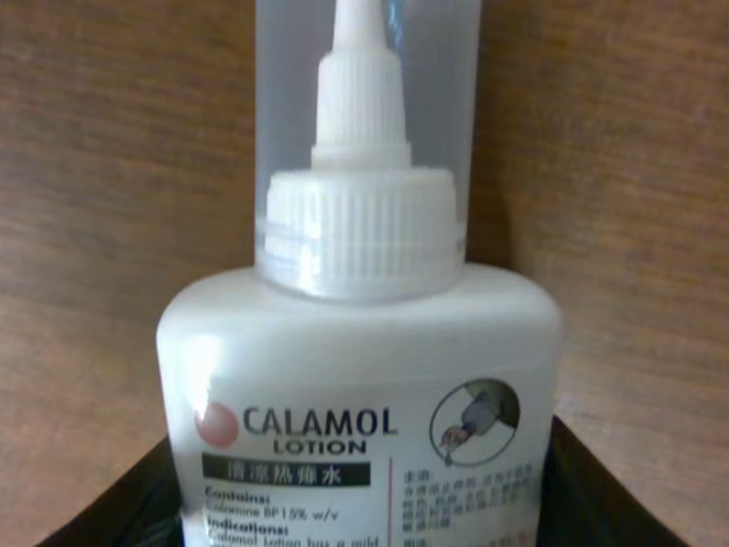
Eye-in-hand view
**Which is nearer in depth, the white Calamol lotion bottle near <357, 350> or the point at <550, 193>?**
The white Calamol lotion bottle near <357, 350>

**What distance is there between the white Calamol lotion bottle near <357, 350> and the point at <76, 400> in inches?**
3.0 inches

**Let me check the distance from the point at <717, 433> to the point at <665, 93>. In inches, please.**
2.7 inches

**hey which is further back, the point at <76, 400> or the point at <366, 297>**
The point at <76, 400>

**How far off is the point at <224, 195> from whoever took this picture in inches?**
3.6 inches

